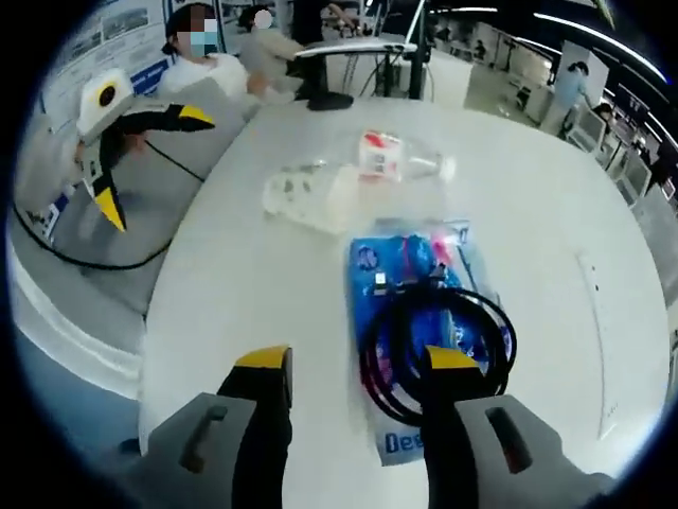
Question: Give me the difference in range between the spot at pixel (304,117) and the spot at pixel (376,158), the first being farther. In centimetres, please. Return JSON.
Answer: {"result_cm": 16.2}

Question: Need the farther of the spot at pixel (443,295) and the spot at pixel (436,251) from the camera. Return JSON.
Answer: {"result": "spot at pixel (436,251)"}

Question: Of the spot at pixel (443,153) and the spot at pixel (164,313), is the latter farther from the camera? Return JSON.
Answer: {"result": false}

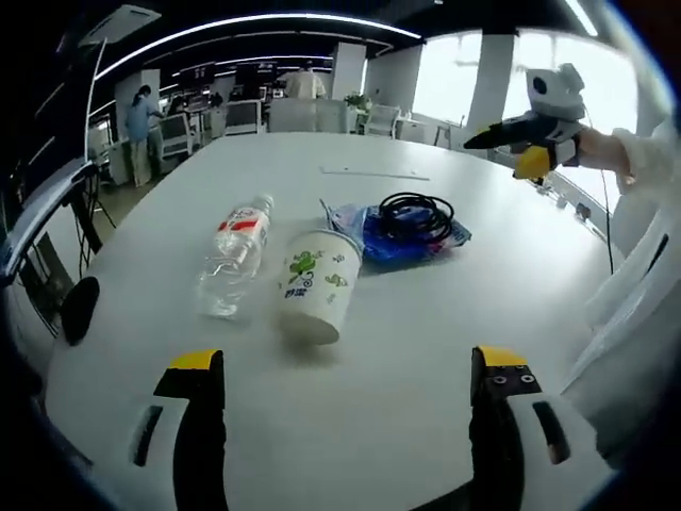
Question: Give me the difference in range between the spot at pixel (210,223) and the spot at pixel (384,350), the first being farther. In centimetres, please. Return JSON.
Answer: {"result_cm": 12.0}

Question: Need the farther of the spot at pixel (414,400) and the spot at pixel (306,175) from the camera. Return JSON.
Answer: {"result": "spot at pixel (306,175)"}

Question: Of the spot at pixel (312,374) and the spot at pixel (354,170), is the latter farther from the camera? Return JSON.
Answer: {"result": true}

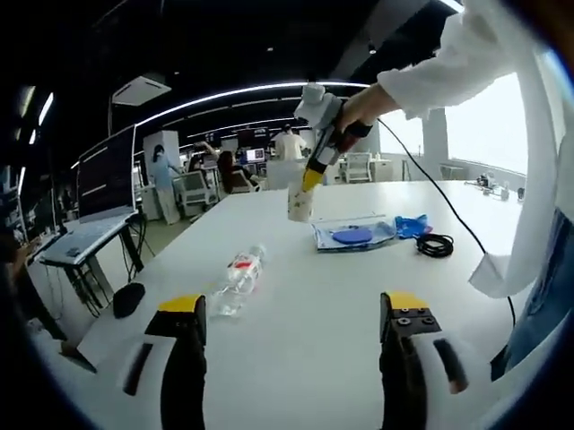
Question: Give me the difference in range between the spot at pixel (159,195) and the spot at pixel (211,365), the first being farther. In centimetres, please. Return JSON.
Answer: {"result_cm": 280.0}

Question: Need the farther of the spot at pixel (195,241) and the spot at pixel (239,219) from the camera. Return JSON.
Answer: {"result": "spot at pixel (239,219)"}

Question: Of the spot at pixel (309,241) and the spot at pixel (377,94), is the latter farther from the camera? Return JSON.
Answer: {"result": false}

